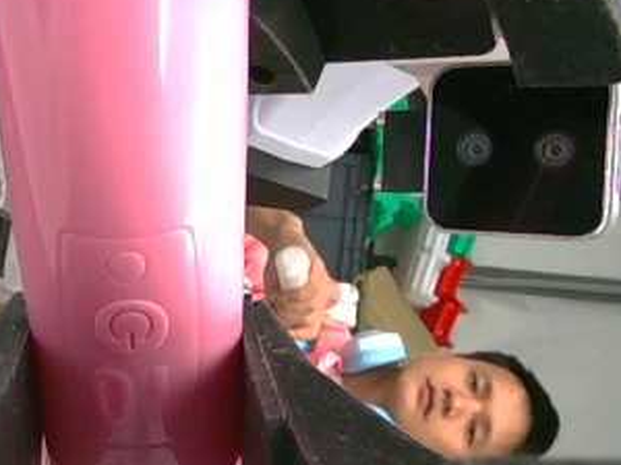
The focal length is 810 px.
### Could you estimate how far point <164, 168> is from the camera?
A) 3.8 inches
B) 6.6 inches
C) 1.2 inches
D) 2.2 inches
A) 3.8 inches

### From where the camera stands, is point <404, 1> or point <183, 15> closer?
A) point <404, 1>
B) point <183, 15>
B) point <183, 15>

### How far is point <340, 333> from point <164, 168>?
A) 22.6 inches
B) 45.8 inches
B) 45.8 inches

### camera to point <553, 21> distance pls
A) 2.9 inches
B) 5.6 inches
B) 5.6 inches

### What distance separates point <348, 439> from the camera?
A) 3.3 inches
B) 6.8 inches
A) 3.3 inches

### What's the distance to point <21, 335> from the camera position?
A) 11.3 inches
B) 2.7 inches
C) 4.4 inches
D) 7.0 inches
C) 4.4 inches

